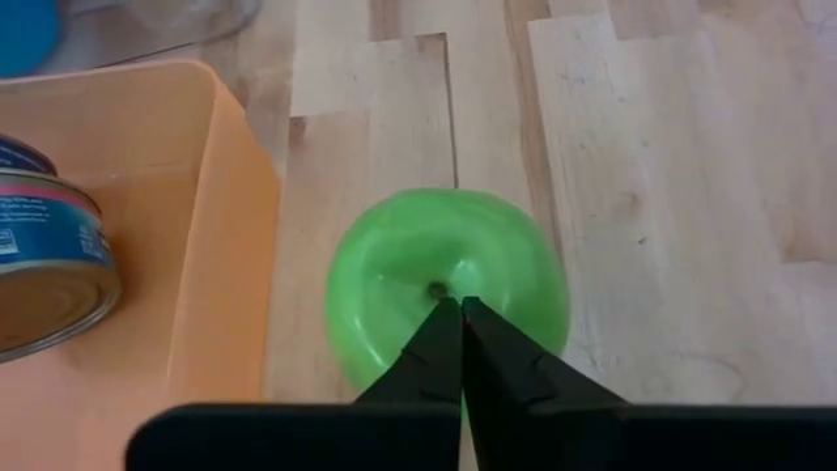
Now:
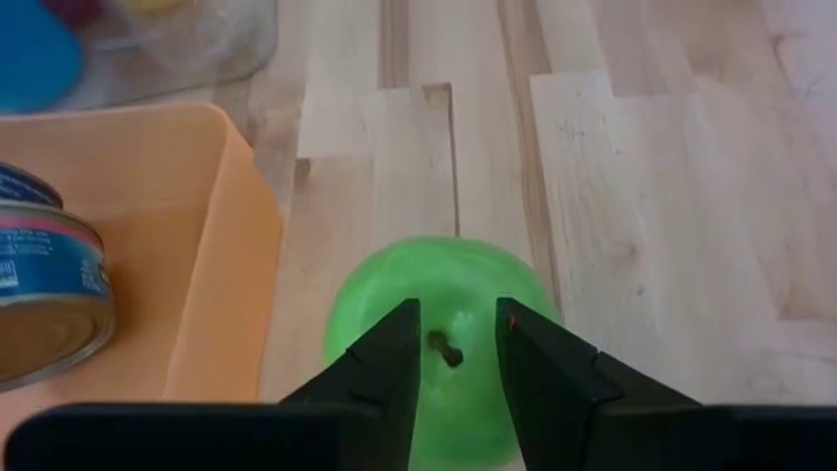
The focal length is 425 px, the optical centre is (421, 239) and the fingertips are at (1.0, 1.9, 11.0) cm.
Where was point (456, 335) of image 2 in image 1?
[456, 285]
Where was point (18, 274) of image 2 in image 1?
[17, 241]
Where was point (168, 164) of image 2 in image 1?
[158, 127]
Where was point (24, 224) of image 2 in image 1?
[18, 191]
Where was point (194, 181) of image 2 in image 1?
[186, 144]
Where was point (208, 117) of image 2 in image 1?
[196, 76]
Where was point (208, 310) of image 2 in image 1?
[207, 271]
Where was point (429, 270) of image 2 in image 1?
[429, 222]
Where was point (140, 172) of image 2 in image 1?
[131, 136]
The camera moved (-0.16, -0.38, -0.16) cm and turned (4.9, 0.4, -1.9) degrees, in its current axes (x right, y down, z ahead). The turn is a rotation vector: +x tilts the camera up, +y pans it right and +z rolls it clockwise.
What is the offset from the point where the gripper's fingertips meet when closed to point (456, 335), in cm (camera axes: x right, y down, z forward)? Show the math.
In image 1: (456, 285)
Lens distortion: small
Without the rotation = (456, 285) rotated by (-4.9, -0.4, 1.9) degrees = (451, 323)
Disparity in y = 323 - 335 = -12 px
Pixels from centre = 323 - 239 = 84 px
Depth = (focal length * move down - pixels from centre * move ahead) / disparity = (425 * (-0.38) - 84 * (-0.16)) / (-12) = (-161.5 - (-13.44)) / (-12) = -148.06 / (-12) = 12.3 cm
Right of the camera = (x - centre x) * depth / focal length = (456 - 421) * 12.3 / 425 = 1.0 cm
Down from the camera = (y - centre y) * depth / focal length = (335 - 239) * 12.3 / 425 = 2.8 cm
From the fingertips = (right, down, depth) - fingertips = (1.0, 2.8, 12.3) - (1.0, 1.9, 11.0) = (0.0, 0.9, 1.3) cm
Would the fingertips close on that exact spot? maybe
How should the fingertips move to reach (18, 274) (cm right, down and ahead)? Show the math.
In image 1: (17, 241)
Lens distortion: small
Without the rotation = (17, 241) rotated by (-4.9, -0.4, 1.9) degrees = (10, 264)
Disparity in y = 264 - 274 = -10 px
Pixels from centre = 264 - 239 = 25 px
Depth = (focal length * move down - pixels from centre * move ahead) / disparity = (425 * (-0.38) - 25 * (-0.16)) / (-10) = (-161.5 - (-4)) / (-10) = -157.5 / (-10) = 15.8 cm
Right of the camera ≈ -15.2 cm
Down from the camera ≈ 1.3 cm
From the fingertips = (right, down, depth) - fingertips = (-15.2, 1.3, 15.8) - (1.0, 1.9, 11.0) = (-16.2, -0.6, 4.8) cm
Would the fingertips close on that exact spot? no
